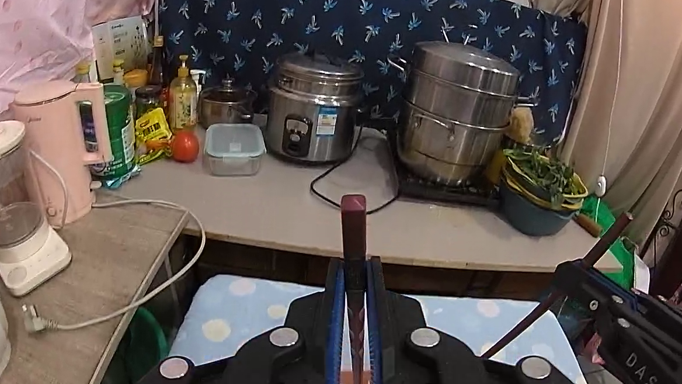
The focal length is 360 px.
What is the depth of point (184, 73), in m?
0.914
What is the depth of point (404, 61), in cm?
108.6
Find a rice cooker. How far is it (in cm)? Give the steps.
Position in the image: (316, 93)
Edge pixels: (269, 100), (355, 116)
Size in the image = √((355 - 269)² + (116 - 100)²) = 87 px
Real size ≈ 22.6 cm
Distance = focal length · real size / size in the image = 360 · 22.6 / 87 = 93.5 cm
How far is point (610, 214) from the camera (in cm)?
112.4
